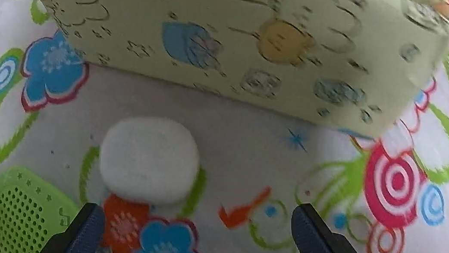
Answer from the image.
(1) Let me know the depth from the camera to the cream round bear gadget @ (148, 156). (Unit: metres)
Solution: 0.131 metres
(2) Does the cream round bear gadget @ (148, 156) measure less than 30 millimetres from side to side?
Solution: no
